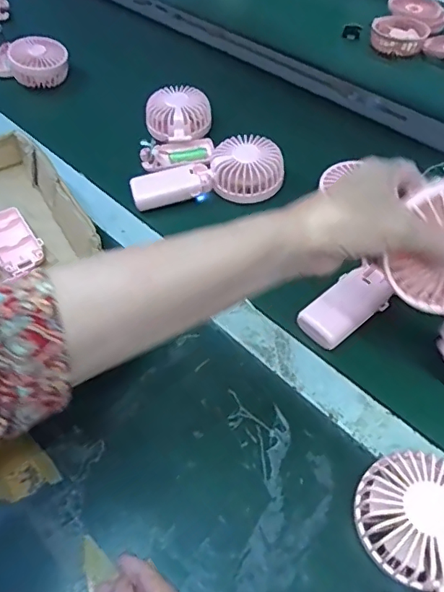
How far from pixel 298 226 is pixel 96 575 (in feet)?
0.933

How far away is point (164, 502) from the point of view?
0.414m

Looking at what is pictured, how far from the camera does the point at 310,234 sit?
298 mm

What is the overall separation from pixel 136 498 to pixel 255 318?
0.192m

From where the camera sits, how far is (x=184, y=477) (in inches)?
16.70

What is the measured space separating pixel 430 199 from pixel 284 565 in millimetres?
272

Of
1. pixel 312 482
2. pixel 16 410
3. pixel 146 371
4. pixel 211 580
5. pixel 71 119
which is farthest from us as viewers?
pixel 71 119

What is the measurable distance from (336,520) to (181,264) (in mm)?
243

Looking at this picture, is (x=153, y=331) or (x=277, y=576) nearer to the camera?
(x=153, y=331)

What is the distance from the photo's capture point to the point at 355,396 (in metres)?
0.461

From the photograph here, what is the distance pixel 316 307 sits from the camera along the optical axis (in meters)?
0.510

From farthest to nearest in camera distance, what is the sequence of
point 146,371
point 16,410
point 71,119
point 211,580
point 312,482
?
point 71,119 → point 146,371 → point 312,482 → point 211,580 → point 16,410

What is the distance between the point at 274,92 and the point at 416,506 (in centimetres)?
75.7

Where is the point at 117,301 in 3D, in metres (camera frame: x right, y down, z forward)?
(-0.058, 0.003, 0.286)

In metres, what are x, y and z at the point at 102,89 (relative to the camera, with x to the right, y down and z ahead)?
(-0.205, -0.354, 0.861)

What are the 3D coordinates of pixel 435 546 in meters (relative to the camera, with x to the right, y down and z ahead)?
(0.138, 0.161, 0.359)

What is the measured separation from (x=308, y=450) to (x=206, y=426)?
0.086 meters

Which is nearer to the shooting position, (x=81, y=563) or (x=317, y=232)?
(x=317, y=232)

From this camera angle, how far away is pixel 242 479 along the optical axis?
0.423 meters

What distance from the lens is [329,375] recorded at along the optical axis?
0.474 meters

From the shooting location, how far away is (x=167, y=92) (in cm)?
70.4

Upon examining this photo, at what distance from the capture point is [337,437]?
44.7 cm
